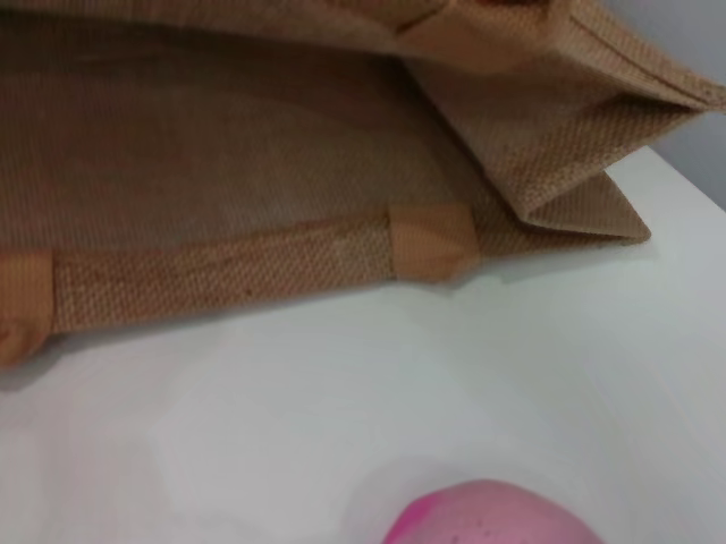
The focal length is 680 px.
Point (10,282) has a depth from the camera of 22.4 centimeters.
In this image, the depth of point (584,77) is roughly 24.3 centimeters.
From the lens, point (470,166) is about 31.3 centimeters away.
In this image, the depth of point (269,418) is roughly 23.0 centimeters.
